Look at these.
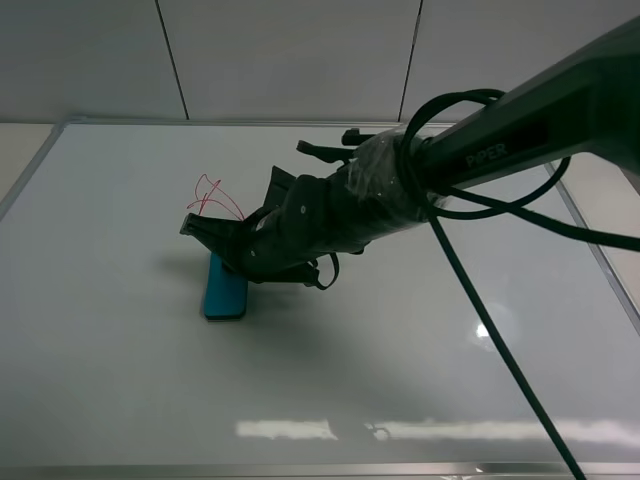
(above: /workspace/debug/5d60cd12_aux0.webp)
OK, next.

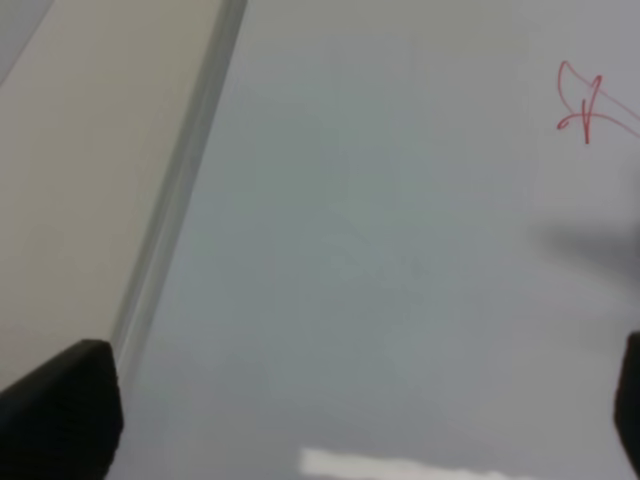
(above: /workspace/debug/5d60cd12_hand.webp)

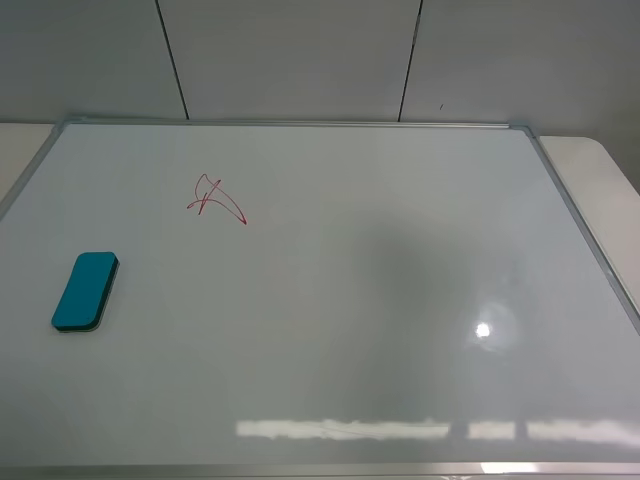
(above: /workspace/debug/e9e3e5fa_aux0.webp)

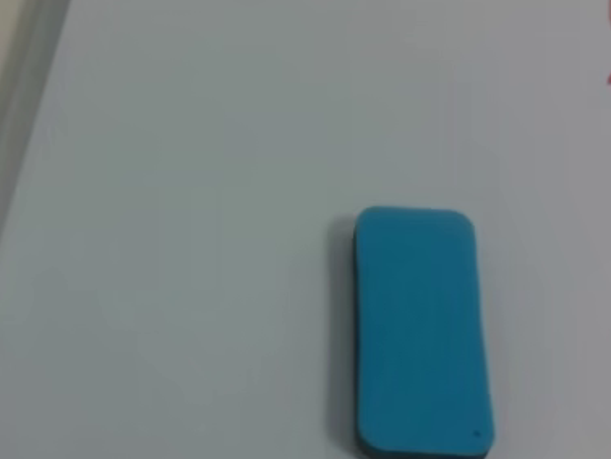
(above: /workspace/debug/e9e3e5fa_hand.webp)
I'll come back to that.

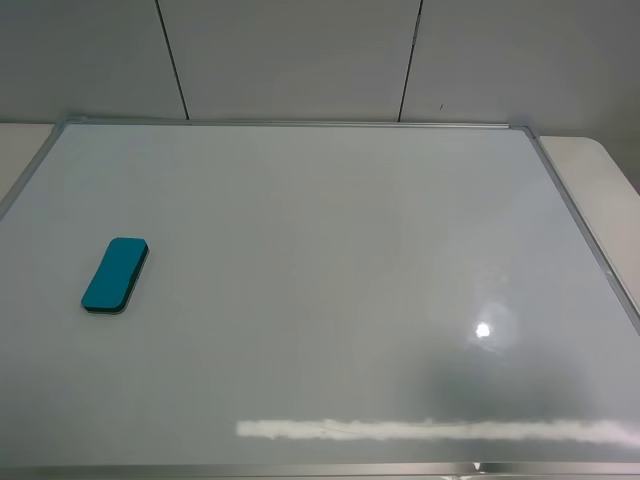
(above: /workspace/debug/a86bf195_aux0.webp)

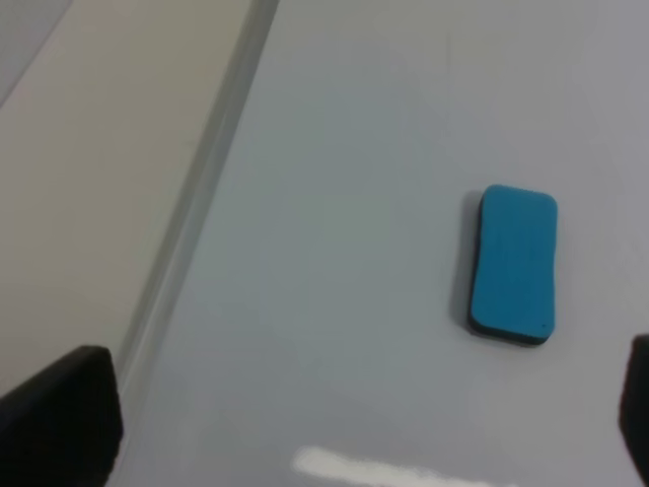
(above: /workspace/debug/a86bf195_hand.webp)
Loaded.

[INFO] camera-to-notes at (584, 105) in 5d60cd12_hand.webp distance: 48 cm
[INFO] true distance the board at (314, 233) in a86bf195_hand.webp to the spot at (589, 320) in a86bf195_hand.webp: 18 cm
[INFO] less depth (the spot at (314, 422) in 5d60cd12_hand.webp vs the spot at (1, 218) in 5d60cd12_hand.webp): The spot at (314, 422) in 5d60cd12_hand.webp
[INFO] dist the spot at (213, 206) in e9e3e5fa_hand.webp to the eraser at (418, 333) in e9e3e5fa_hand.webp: 10 cm
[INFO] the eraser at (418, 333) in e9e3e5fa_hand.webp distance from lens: 37 cm
